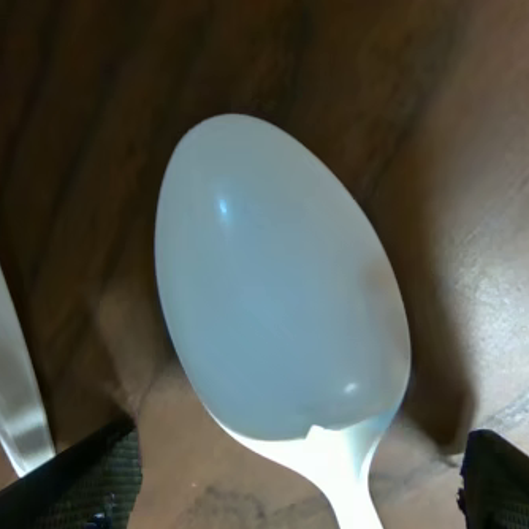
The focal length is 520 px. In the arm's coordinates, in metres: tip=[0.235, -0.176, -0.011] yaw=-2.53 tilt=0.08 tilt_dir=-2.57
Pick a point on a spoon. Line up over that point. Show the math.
Spoon: at (282, 308)
Where the gripper would land: (296, 464)
Gap right in the picture ~ -0.002 m
Gap up in the picture ~ 0.033 m
Picture right, in the arm's axes = (cos(yaw), sin(yaw)) = (cos(-2.53), sin(-2.53)) = (-0.819, -0.574)
Picture up, in the arm's axes = (-sin(yaw), cos(yaw)) = (0.574, -0.819)
Move = gap right * picture right + gap up * picture up = -0.002 * (-0.819, -0.574) + 0.033 * (0.574, -0.819) = (0.021, -0.026) m
New position = tip + move = (0.235, -0.176) + (0.021, -0.026) = (0.256, -0.202) m
Length of the move = sqrt(0.021**2 + (-0.026)**2) = 0.033 m
Lined up before moving (within 0.02 m)? 0.033 >= 0.02, so no
